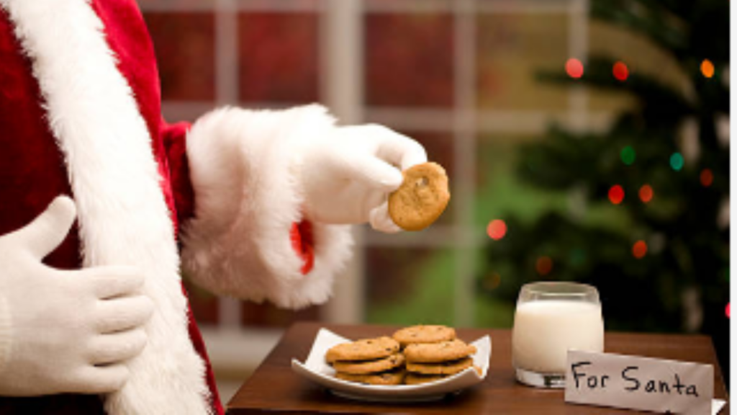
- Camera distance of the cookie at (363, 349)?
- The camera is 50in from the cookie at (363, 349).
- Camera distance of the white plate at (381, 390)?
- The camera is 49in from the white plate at (381, 390).
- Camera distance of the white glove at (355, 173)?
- The camera is 54in from the white glove at (355, 173).
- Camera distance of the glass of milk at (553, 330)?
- The camera is 52in from the glass of milk at (553, 330).
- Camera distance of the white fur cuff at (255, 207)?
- The camera is 57in from the white fur cuff at (255, 207).
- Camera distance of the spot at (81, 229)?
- The camera is 49in from the spot at (81, 229).
